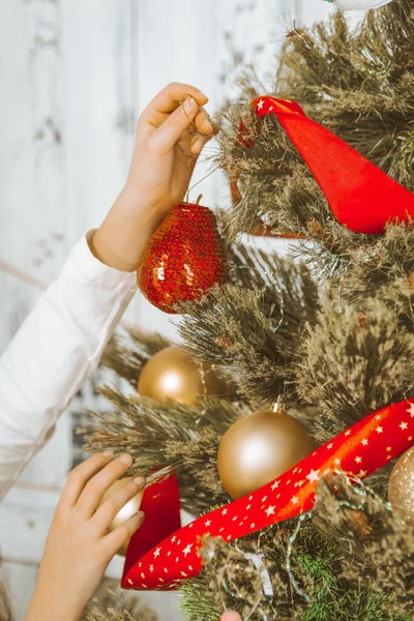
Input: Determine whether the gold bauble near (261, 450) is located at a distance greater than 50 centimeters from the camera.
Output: Yes
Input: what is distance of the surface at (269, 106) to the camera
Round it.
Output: 77 centimeters
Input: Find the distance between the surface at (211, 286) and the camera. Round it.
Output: 81 centimeters
